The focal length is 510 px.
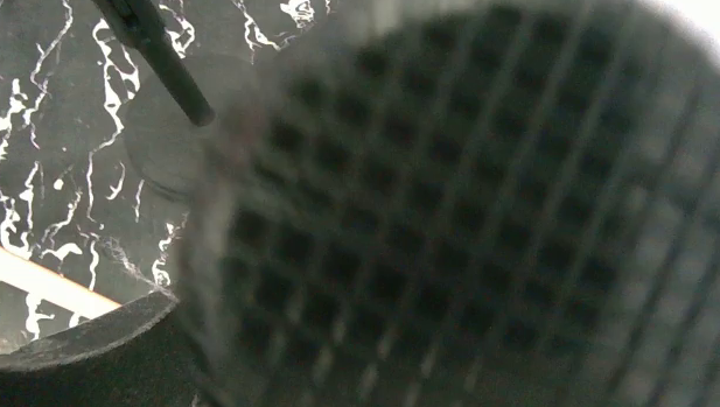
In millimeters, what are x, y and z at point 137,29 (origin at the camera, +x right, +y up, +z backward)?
(-98, 76, -222)

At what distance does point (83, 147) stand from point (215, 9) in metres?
0.143

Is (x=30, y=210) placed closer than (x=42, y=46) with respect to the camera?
Yes

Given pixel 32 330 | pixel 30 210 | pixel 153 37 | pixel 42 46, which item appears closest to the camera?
pixel 153 37

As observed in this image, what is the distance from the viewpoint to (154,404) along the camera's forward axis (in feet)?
0.271

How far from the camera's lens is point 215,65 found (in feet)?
1.209

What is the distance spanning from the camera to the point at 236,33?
15.31 inches

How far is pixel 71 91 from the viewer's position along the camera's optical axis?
1.213ft

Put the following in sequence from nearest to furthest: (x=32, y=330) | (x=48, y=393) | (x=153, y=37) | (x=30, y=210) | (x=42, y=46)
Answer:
(x=48, y=393) → (x=153, y=37) → (x=32, y=330) → (x=30, y=210) → (x=42, y=46)

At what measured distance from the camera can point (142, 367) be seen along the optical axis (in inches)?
3.07

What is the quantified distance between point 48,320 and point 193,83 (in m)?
0.176

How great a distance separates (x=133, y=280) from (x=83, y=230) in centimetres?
5.0

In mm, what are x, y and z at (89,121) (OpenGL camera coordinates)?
(-193, 58, -363)

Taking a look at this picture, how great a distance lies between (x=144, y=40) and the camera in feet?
0.759

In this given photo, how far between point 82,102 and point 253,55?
127 millimetres

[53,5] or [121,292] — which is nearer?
[121,292]

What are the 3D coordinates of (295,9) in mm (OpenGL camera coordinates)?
(-50, 153, -397)

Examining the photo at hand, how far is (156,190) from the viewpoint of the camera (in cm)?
35.0

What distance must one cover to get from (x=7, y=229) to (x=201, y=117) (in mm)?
148

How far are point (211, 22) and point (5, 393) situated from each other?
0.385m

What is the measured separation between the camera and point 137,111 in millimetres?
350

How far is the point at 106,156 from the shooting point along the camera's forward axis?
356 millimetres

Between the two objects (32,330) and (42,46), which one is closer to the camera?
(32,330)
